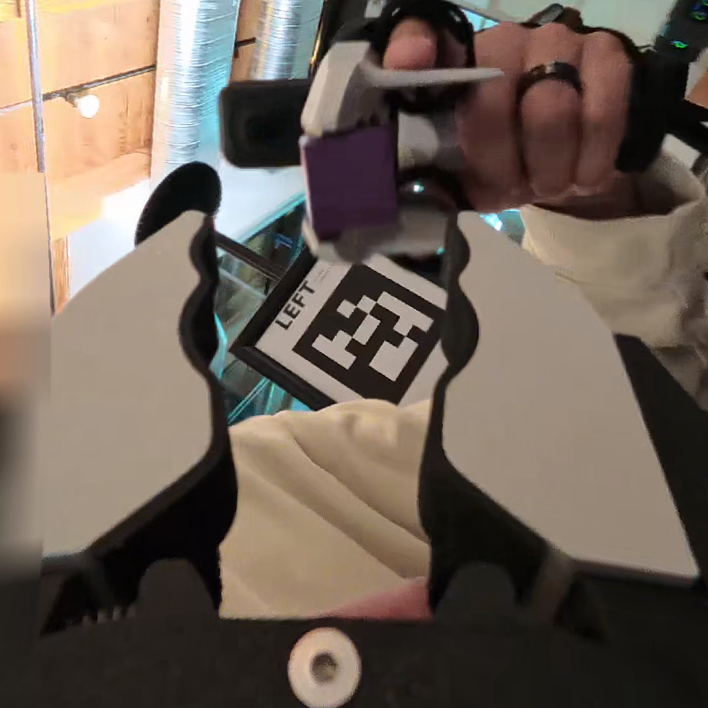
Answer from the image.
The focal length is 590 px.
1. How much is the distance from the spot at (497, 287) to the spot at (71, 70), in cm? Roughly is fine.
Close to 364 centimeters.
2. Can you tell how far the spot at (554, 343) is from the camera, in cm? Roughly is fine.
About 9 centimeters.
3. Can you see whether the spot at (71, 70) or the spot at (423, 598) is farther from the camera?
The more distant is the spot at (71, 70).
